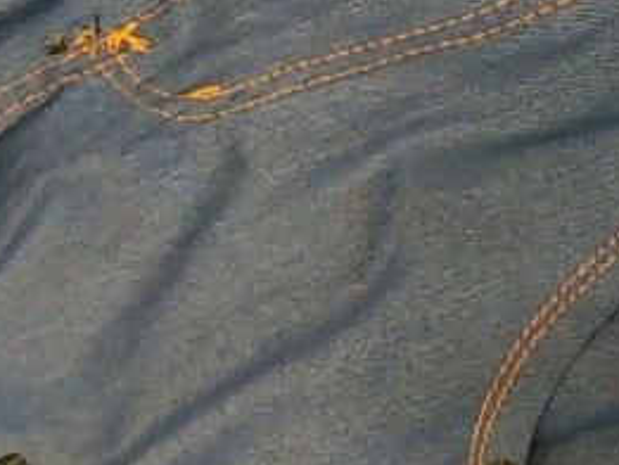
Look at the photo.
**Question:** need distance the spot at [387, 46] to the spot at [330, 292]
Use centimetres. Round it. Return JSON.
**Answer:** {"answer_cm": 8}

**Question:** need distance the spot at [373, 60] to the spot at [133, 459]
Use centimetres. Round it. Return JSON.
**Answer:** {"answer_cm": 16}

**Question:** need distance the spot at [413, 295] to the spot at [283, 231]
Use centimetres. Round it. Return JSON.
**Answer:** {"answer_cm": 5}

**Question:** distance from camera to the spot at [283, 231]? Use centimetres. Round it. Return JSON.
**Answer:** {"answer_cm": 30}

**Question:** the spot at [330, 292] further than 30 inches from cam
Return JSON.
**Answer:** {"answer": false}

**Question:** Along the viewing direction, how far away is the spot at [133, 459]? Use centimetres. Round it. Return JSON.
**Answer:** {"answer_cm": 33}

